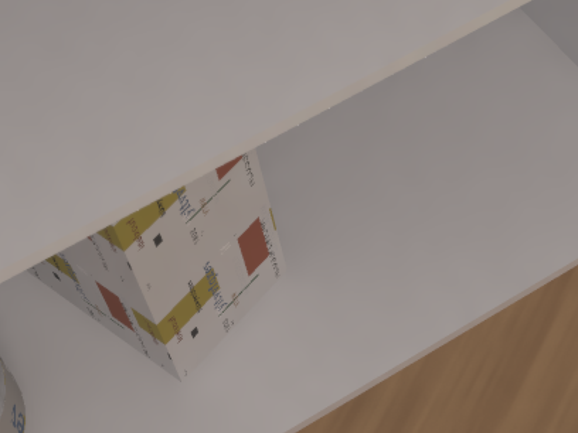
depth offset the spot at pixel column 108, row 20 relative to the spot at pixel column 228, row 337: -13.3 cm
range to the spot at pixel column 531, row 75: 61.7 cm
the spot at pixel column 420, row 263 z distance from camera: 56.6 cm
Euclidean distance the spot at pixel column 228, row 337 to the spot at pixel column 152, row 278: 7.6 cm
